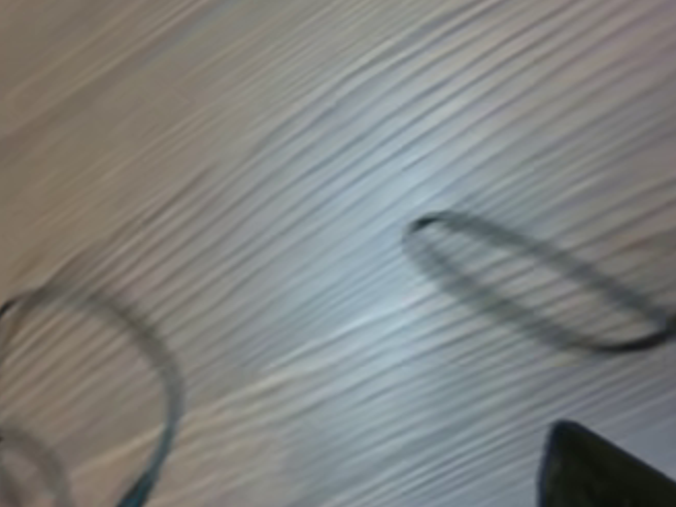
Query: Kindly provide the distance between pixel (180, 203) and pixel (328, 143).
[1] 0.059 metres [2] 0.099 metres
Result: [2]
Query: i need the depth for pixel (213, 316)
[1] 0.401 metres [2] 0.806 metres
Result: [1]
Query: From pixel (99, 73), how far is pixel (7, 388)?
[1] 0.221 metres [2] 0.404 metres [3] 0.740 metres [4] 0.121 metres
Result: [1]
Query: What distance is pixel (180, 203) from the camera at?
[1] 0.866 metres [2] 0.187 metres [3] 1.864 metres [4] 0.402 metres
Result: [4]
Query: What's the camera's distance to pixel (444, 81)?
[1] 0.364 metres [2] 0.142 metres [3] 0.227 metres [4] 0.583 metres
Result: [1]
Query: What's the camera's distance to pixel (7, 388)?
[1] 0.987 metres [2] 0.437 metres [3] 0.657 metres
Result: [2]
